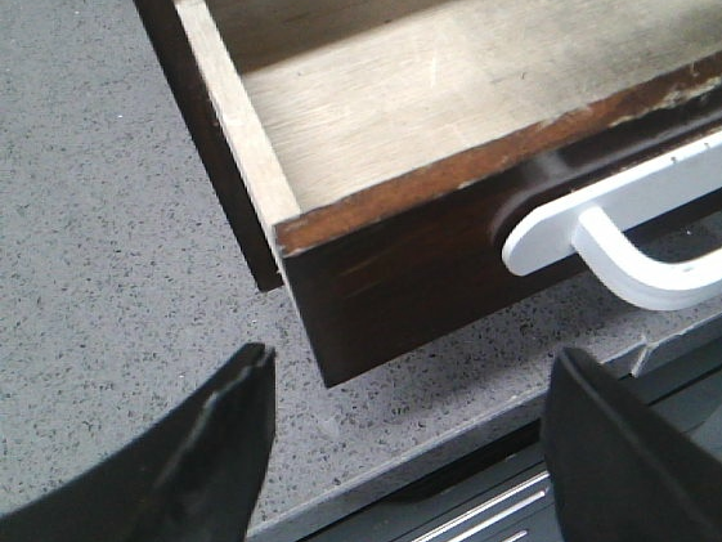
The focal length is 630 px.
Operator: How far is the drawer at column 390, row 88 from the end of the gripper fingers? [mm] Answer in JSON.
Robot: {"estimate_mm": 185}
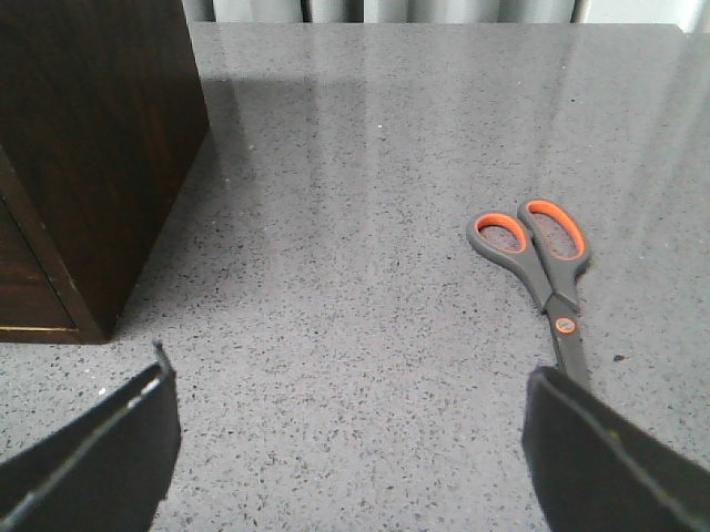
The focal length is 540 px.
Operator: How far is the scissors at column 548, row 274 from the end of the gripper fingers? [mm] Answer in JSON.
Robot: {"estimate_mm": 266}
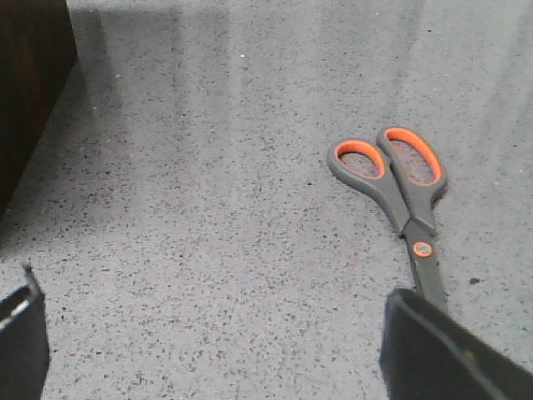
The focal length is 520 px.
Operator: How far is the scissors from the end of the gripper fingers? [mm] Answer in JSON.
Robot: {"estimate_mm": 268}
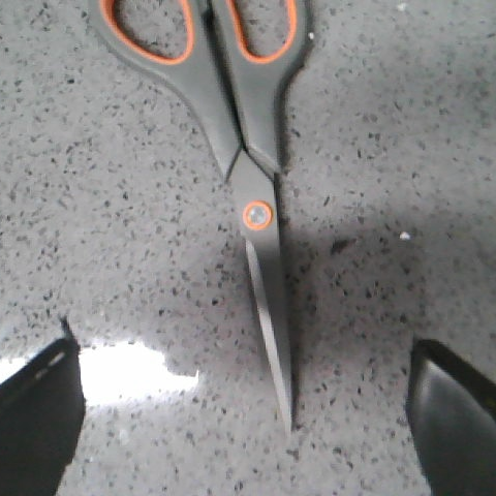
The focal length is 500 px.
Operator: How far is the scissors from the end of the gripper fingers? [mm] Answer in JSON.
Robot: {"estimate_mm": 112}
